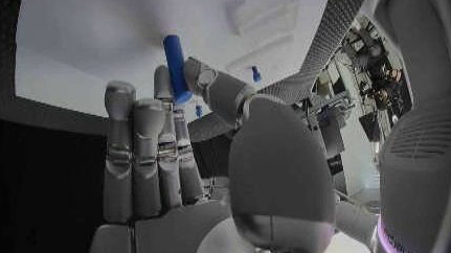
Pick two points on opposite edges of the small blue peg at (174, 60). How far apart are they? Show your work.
Real size ≈ 5.6 cm
Edge pixels: (168, 35), (184, 102)
Size in the image = √((184 - 168)² + (102 - 35)²) = 69 px
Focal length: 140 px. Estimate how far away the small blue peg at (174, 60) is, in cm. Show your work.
Depth = focal length × real size / size in the image = 140 × 5.6 / 69 = 11.4 cm
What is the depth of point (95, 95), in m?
0.16
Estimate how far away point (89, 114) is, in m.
0.20
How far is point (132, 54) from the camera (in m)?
0.13
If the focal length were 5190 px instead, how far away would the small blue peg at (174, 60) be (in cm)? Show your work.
Depth = focal length × real size / size in the image = 5190 × 5.6 / 69 = 421.2 cm
